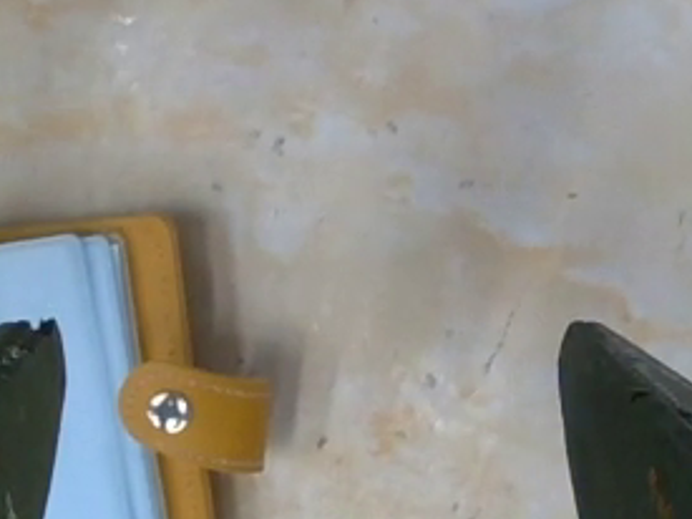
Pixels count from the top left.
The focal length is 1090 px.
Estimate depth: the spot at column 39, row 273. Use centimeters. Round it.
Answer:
I'd estimate 27cm.
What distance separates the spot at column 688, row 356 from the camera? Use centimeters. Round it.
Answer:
The camera is 25cm from the spot at column 688, row 356.
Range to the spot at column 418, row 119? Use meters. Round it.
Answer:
The spot at column 418, row 119 sits about 0.26m away.
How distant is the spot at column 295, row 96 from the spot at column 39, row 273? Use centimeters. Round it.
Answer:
Roughly 8cm in a straight line.
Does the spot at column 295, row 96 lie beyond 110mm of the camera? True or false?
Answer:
True.
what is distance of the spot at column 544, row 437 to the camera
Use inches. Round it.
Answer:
10in from the camera.
